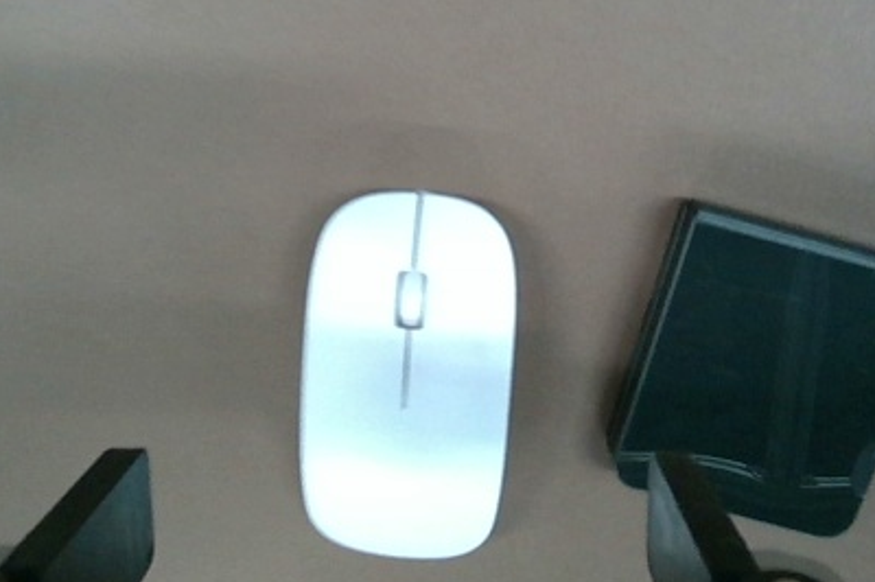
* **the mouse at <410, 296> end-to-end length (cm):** 10.8
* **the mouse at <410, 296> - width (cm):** 5.6
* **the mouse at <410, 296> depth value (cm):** 22.4
